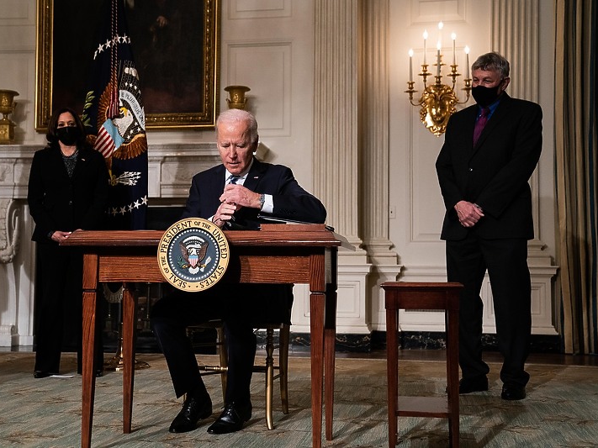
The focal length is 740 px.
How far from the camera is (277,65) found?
6.72 metres

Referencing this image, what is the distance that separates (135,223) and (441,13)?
3.36 metres

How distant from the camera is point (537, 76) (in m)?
6.40

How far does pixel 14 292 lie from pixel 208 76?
2.63 meters

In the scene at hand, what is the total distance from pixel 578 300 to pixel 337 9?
3.25m

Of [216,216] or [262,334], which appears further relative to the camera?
[262,334]

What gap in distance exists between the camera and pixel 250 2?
6781 mm

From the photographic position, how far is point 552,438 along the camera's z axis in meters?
2.90

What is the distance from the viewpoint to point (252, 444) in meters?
2.74

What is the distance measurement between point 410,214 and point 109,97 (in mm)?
2804

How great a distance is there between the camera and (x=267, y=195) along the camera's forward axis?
2.81 metres

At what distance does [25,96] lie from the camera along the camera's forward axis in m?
6.95

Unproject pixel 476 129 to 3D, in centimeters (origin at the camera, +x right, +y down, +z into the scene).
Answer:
(100, -53, 418)

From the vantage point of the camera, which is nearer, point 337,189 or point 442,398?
point 442,398

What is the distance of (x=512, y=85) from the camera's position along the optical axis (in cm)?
643

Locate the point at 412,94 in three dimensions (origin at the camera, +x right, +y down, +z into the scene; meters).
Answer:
(1.00, -1.15, 6.57)

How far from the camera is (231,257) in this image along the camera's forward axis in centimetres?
260

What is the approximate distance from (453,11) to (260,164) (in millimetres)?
3997

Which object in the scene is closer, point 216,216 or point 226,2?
point 216,216

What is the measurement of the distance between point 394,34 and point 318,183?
1522 millimetres

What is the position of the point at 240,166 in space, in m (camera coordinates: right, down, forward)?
(-0.25, -0.24, 3.16)
